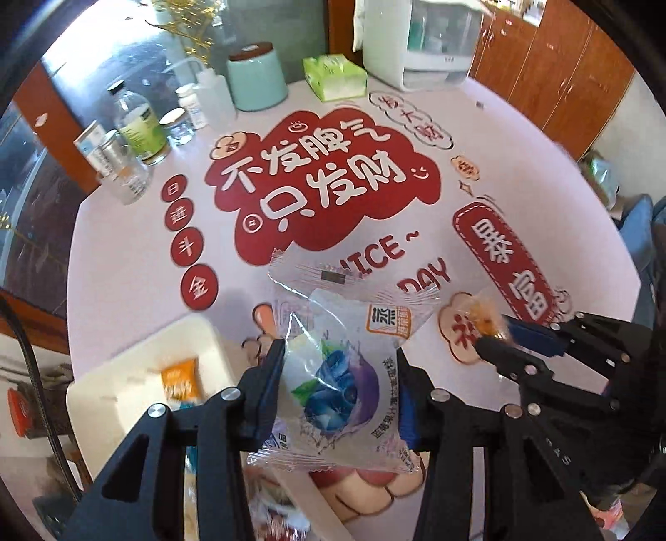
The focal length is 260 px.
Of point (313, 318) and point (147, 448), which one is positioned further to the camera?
point (313, 318)

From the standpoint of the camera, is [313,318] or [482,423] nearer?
[482,423]

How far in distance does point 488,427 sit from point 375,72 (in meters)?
0.641

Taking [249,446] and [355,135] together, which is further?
[355,135]

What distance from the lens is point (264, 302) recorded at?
27.3cm

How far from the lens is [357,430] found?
0.278ft

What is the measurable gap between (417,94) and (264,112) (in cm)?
33.1

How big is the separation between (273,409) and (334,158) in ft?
1.155

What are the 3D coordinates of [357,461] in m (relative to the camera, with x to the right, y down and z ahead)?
(0.011, 0.073, 0.086)

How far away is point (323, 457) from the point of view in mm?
85

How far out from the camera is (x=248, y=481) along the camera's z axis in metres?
0.175

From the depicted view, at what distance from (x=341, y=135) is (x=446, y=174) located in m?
0.178

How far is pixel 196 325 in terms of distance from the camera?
0.188m

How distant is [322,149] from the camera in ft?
1.169

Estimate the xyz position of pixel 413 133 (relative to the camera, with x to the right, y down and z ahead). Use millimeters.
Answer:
(143, -257, 372)

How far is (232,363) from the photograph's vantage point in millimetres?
180

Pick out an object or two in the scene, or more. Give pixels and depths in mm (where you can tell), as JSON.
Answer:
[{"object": "white tray", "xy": [104, 387]}, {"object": "table", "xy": [125, 250], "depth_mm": 305}, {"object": "orange packet", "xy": [181, 379], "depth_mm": 221}, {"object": "blueberry bun", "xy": [341, 375], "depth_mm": 89}]

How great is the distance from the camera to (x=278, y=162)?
348 mm
